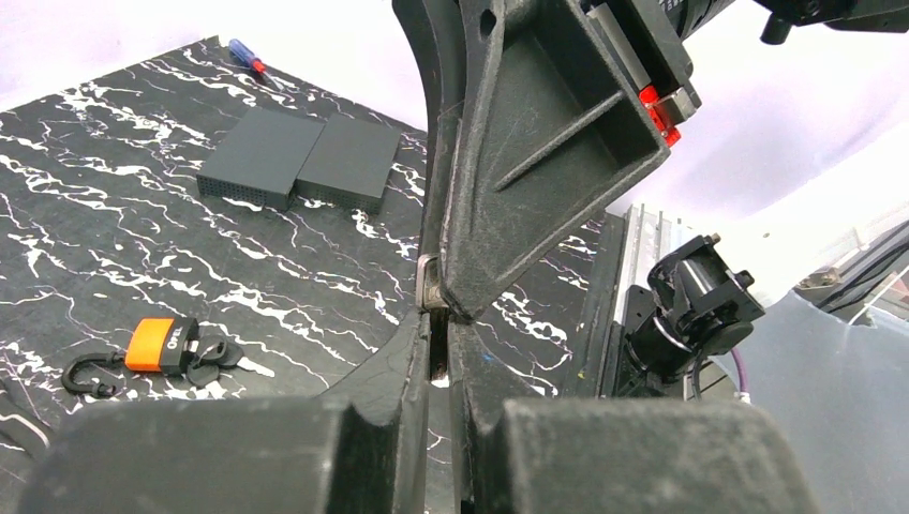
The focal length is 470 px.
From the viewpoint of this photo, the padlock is 35.7 centimetres away.
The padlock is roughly 4.3 centimetres across.
